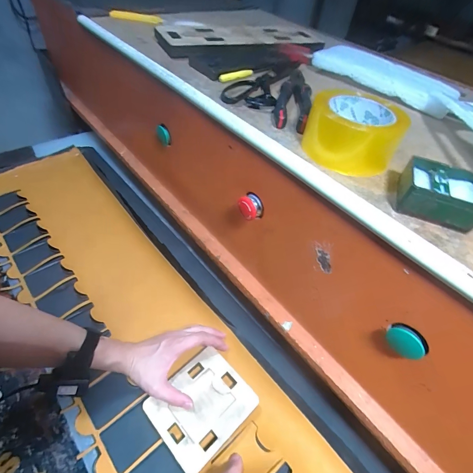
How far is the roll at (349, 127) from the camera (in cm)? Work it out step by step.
Opposite edges: (307, 119), (397, 147)
Physical size across the view ~ 12.3 cm
Apparent size = sqrt((397 - 307)**2 + (147 - 119)**2) = 94 px
Focal length ~ 290 px
Depth = focal length * physical size / apparent size = 290 * 12.3 / 94 = 37.9 cm
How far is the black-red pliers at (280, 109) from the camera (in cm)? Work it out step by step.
Opposite edges: (298, 69), (279, 129)
Physical size across the view ~ 10.0 cm
Apparent size = sqrt((298 - 279)**2 + (129 - 69)**2) = 63 px
Depth = focal length * physical size / apparent size = 290 * 10.0 / 63 = 46.0 cm
